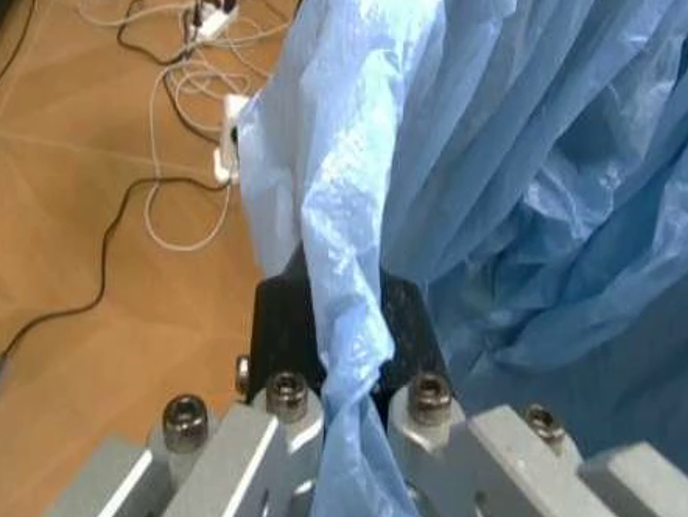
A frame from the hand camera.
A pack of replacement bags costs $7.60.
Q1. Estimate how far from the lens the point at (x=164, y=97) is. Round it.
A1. Around 139 cm.

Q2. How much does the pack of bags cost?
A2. The pack of bags costs $7.60.

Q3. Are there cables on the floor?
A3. Yes, there are cables lying on the floor.

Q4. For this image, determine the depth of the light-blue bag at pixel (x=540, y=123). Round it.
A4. Around 17 cm.

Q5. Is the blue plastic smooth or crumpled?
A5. The blue plastic is crumpled and creased.

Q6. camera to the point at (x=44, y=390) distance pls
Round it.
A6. Around 87 cm.

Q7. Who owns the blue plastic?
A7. I can't tell from the photo who owns the blue plastic.

